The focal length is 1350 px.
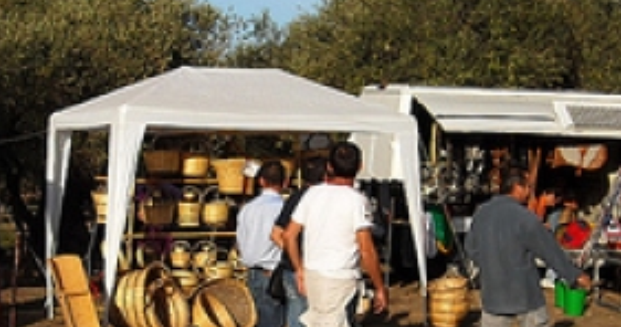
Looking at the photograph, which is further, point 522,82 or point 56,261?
point 522,82

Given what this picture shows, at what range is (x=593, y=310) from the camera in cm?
1564

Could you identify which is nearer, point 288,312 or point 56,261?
point 288,312

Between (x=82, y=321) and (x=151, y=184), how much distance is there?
3.66m

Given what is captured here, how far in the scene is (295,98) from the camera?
14.3 meters

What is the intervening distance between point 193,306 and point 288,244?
16.9 feet

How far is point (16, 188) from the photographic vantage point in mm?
24476

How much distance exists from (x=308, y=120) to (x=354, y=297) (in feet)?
18.6

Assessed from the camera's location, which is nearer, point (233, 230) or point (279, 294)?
point (279, 294)

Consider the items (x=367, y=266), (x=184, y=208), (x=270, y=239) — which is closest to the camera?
(x=367, y=266)

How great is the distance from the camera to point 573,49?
965 inches

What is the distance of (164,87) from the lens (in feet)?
45.8

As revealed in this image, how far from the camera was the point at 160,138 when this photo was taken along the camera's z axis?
19.6 metres

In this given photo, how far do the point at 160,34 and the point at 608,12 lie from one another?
29.2ft

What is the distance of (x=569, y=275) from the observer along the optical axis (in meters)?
8.56

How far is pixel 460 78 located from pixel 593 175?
3650 millimetres

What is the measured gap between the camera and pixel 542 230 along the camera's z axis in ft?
28.6

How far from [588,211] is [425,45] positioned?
513 cm

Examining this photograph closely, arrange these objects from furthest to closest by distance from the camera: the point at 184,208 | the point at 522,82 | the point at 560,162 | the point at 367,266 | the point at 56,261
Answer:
the point at 522,82 > the point at 560,162 > the point at 184,208 > the point at 56,261 > the point at 367,266

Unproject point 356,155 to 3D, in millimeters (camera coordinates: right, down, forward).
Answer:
(279, -48, 8179)

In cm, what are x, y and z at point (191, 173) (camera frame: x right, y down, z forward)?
(-142, 12, 1613)

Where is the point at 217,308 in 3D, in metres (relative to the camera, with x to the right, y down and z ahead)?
(-0.91, 1.41, 13.25)

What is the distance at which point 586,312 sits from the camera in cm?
1538
